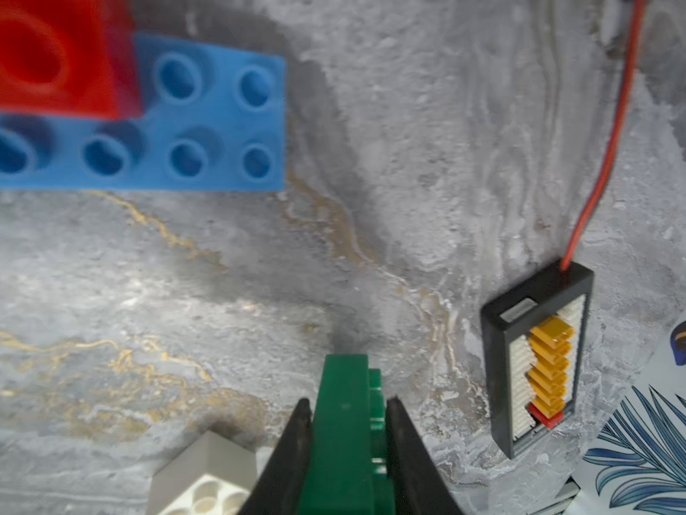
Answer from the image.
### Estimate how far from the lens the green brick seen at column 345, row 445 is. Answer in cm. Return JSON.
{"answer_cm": 7.6}

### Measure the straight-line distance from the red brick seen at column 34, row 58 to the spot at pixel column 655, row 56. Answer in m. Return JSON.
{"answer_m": 0.257}

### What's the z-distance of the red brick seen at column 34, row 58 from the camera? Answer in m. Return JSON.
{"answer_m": 0.048}

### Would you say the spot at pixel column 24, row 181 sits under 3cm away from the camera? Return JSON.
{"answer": false}

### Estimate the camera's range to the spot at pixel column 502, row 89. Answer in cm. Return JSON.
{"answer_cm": 12.4}

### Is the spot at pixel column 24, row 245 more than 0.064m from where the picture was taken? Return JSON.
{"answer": true}

